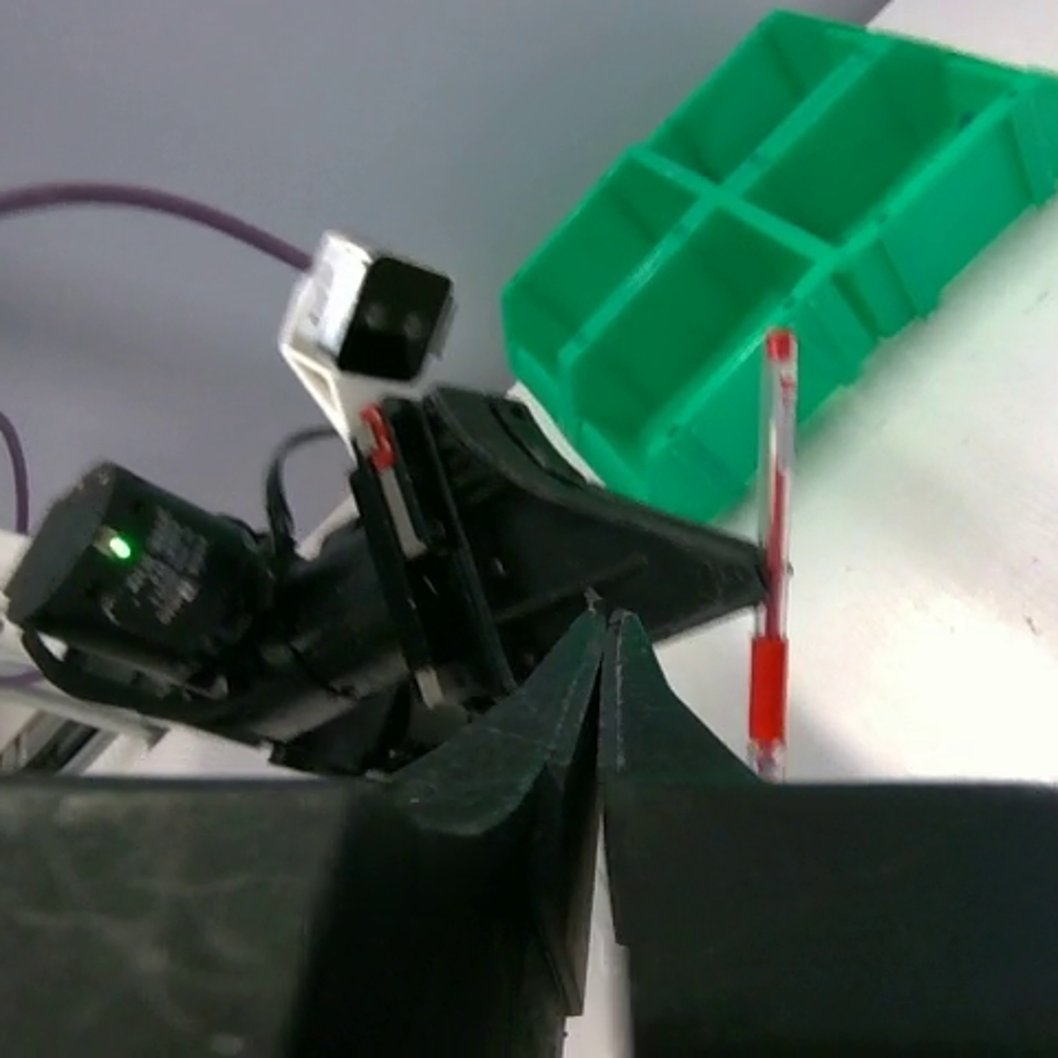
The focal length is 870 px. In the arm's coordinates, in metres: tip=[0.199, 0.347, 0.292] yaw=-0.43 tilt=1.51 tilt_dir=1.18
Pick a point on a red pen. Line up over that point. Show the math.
Red pen: pixel (781, 347)
Going straight down, the gripper lands at: (1015, 919)
Offset right in the picture ≈ 0.021 m, ignoring height (the point only appears left of the landing spot because of the viewpoint)
Offset up in the picture ≈ 0.100 m
Picture right, in the arm's axes = (cos(yaw), sin(yaw)) = (cos(-0.43), sin(-0.43)) = (0.909, -0.417)
Picture up, in the arm's axes = (-sin(yaw), cos(yaw)) = (0.417, 0.909)
Move = offset right × picture right + offset up × picture up = 0.021 × (0.909, -0.417) + 0.100 × (0.417, 0.909) = (0.061, 0.082) m
Goal = tip + move = (0.199, 0.347) + (0.061, 0.082) = (0.260, 0.429) m
Distance to move = √(0.061² + 0.082²) = 0.102 m
Lined up before the move (within 0.02 m)? 0.102 ≥ 0.02, so no
